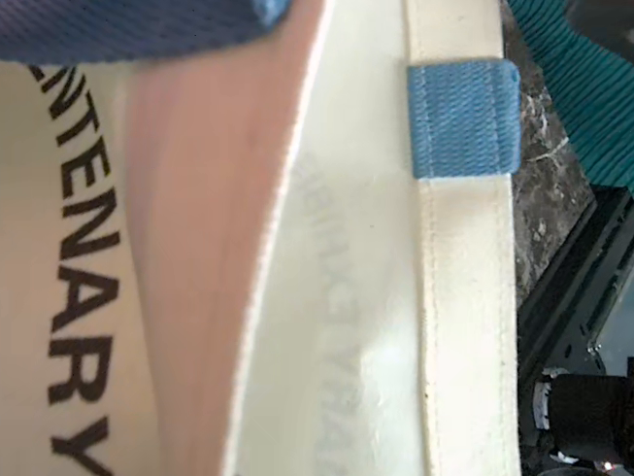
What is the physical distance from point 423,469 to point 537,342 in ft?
1.577

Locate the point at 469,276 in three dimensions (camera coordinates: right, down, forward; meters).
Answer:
(0.046, 0.010, 0.225)

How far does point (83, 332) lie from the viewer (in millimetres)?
111

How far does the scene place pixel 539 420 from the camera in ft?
2.001

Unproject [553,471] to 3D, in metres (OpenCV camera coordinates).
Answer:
(0.202, 0.188, 0.665)

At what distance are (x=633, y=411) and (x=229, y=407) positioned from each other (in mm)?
529

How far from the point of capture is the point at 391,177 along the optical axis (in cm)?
21.9

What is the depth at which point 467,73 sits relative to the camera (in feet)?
0.694

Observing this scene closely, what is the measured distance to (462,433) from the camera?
221 mm

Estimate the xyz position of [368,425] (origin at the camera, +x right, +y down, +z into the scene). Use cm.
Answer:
(1.3, 5.0, 20.6)

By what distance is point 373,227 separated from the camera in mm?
215

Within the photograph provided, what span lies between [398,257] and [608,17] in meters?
0.087

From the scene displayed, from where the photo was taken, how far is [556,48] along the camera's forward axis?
824 mm

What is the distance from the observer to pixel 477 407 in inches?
8.82

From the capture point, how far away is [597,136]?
0.855 m
